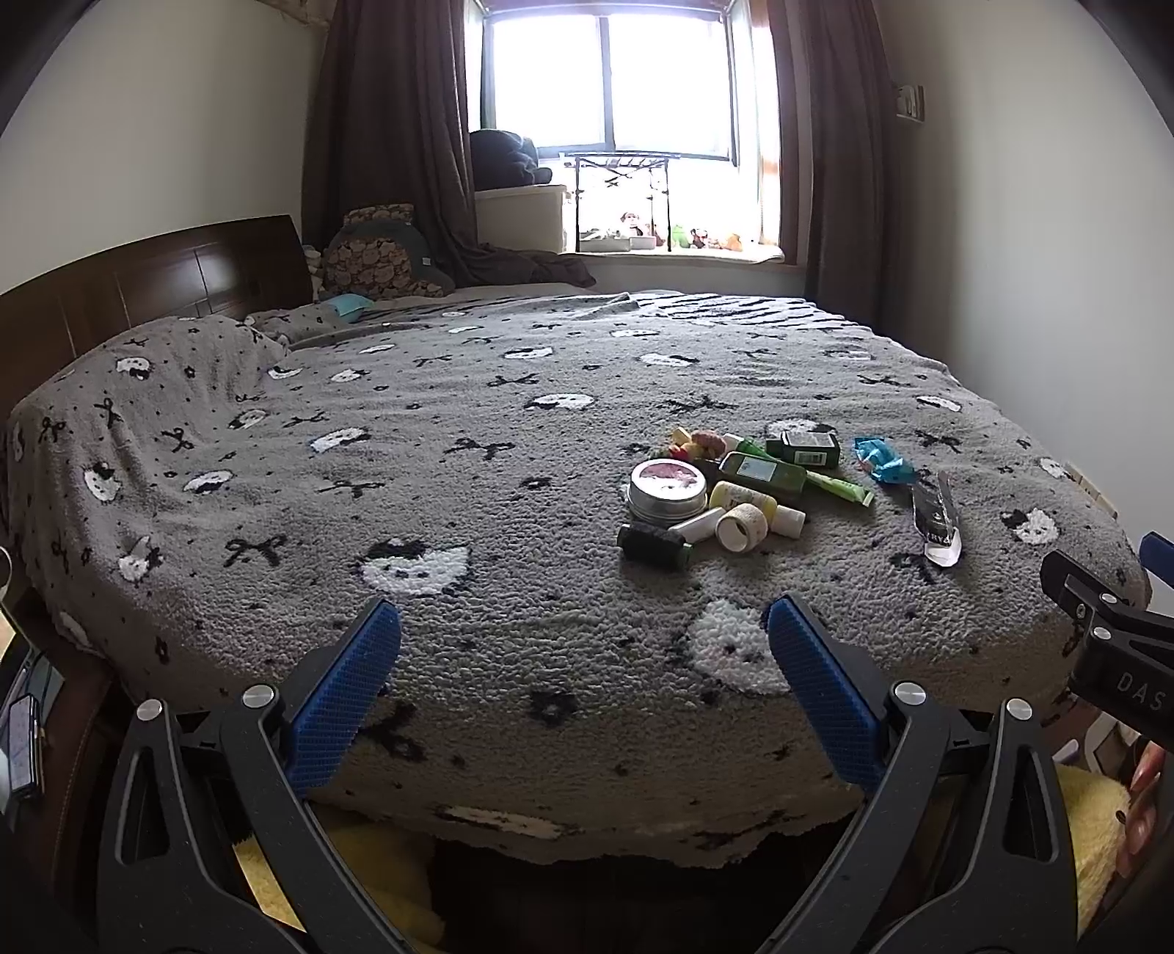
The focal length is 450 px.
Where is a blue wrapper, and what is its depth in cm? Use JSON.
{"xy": [882, 461], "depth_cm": 40.2}
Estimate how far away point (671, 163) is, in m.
1.669
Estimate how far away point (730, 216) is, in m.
2.169
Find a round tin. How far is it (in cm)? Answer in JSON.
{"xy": [666, 492], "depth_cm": 36.3}
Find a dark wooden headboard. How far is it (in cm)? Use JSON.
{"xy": [242, 266], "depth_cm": 110.7}
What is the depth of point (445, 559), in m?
0.336
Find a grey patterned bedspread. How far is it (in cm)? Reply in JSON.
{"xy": [213, 492], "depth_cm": 43.4}
